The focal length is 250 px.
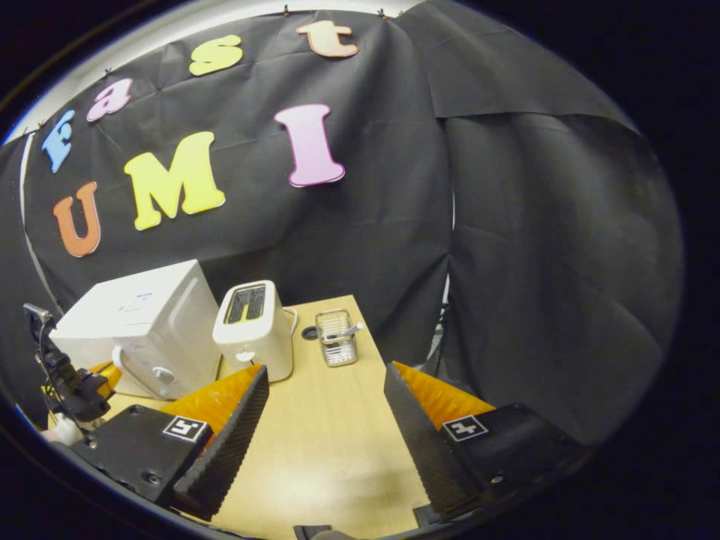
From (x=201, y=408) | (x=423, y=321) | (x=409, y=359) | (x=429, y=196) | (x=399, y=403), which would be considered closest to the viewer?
(x=201, y=408)

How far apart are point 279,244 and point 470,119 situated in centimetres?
78.5

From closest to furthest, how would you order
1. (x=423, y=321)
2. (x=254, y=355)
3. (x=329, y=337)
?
(x=254, y=355)
(x=329, y=337)
(x=423, y=321)

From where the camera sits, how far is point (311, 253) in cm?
76.8

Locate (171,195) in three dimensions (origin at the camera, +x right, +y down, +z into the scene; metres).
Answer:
(-0.596, -0.289, 0.564)

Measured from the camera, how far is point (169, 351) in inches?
11.44

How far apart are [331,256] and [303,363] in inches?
16.28

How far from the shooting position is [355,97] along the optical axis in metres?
0.581

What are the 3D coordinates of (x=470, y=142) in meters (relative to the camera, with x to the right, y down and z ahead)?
(0.374, -0.454, 0.602)

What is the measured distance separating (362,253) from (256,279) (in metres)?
0.376

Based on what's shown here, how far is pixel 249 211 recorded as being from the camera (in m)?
0.660

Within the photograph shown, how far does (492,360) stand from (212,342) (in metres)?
0.939

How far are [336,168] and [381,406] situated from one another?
0.708m

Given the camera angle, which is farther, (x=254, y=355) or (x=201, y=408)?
(x=254, y=355)

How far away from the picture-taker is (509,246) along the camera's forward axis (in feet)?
2.027

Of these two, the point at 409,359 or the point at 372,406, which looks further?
the point at 409,359

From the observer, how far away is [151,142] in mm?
452

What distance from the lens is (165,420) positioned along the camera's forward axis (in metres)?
0.050

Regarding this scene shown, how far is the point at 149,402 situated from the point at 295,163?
85.6cm

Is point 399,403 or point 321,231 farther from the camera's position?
point 321,231

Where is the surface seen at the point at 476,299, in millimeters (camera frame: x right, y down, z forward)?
(442, 119, 818)

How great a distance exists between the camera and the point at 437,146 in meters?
0.714

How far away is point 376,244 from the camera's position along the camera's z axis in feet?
2.677
